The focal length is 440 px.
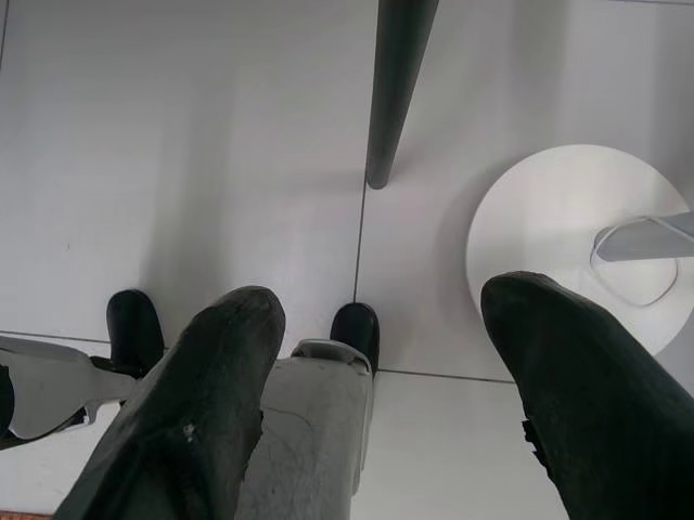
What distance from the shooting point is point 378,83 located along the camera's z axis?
11.46 inches

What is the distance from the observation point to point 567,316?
0.246ft

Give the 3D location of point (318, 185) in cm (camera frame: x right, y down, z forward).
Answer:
(-4.2, -10.0, 63.9)

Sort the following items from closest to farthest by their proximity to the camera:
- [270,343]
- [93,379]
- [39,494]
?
[270,343] → [93,379] → [39,494]

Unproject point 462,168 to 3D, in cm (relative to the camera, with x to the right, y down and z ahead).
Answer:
(16.6, -12.4, 63.3)

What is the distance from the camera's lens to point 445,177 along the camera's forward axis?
632 millimetres

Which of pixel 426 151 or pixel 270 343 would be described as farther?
pixel 426 151

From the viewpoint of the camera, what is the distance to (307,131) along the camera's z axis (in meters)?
0.648

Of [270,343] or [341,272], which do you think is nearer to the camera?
[270,343]

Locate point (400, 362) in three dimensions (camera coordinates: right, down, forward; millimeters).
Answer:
(75, 152, 621)

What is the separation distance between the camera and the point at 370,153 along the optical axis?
0.486m

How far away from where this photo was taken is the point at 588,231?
572mm

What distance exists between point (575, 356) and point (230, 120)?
65.7 centimetres

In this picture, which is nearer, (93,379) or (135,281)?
(93,379)

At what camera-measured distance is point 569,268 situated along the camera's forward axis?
56.8 cm

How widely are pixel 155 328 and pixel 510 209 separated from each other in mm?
520

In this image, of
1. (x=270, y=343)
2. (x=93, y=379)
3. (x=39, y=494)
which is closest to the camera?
(x=270, y=343)

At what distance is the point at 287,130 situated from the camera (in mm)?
649

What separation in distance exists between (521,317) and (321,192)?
564 millimetres

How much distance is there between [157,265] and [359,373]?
17.39 inches

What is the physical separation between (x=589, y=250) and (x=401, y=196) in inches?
10.10

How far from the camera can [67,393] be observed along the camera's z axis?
1.343ft

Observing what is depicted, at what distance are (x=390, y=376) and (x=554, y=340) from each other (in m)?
0.570
